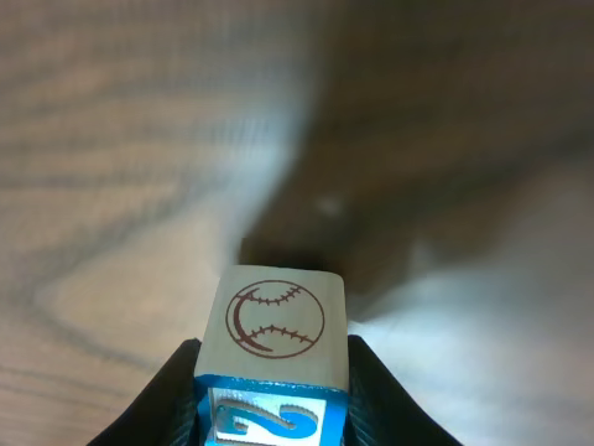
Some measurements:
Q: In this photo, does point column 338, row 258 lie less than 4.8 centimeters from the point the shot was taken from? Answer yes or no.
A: no
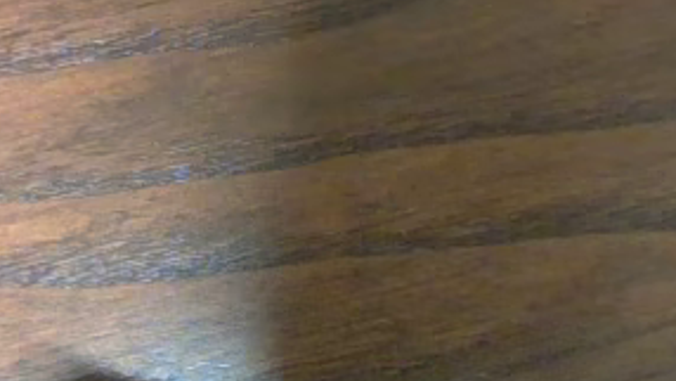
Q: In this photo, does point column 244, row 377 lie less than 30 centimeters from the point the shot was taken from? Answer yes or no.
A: yes
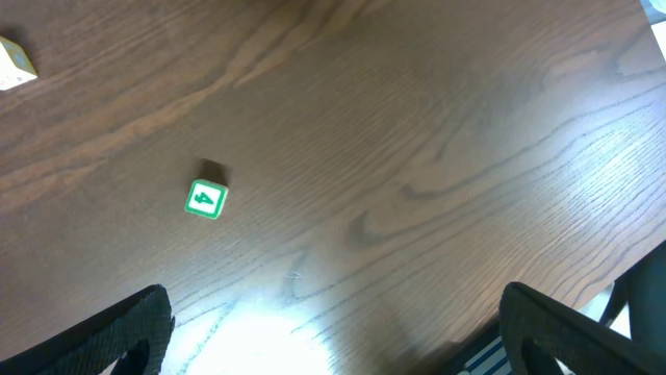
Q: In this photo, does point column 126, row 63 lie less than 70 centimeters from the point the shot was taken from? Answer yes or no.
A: yes
